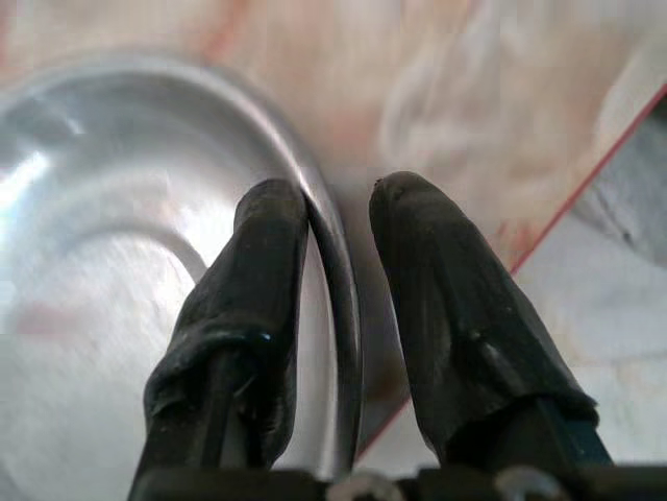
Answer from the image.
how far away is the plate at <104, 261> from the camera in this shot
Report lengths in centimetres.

14.5 cm.

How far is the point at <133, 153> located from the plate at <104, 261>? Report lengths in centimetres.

3.9 cm.

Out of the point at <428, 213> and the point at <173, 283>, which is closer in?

The point at <428, 213>.

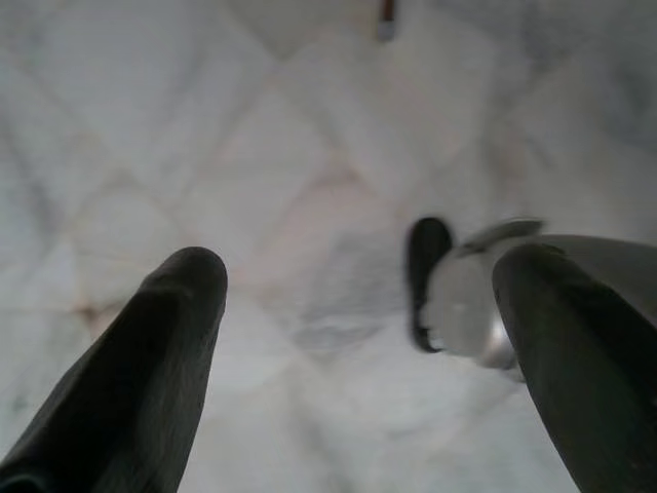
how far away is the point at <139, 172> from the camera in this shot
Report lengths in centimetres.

63.1 cm.

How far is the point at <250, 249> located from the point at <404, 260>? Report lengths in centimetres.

22.4 cm.

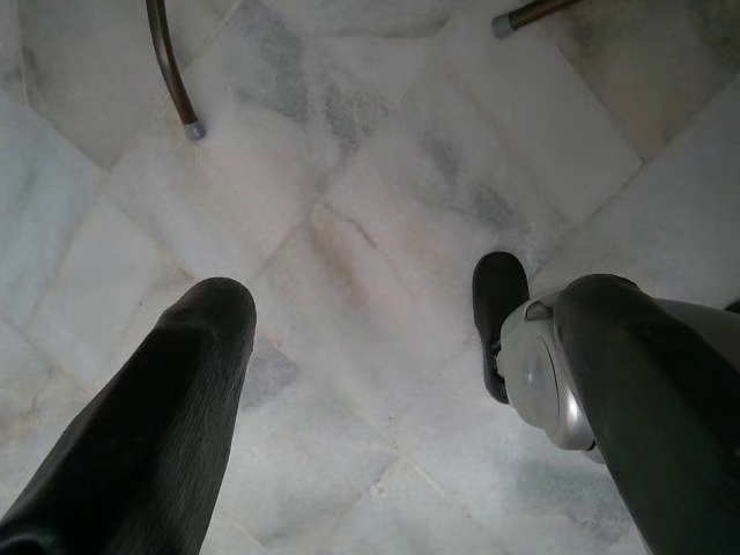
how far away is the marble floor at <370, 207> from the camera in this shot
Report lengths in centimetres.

61.6 cm.

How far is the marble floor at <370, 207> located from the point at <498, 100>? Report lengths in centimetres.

20.9 cm.

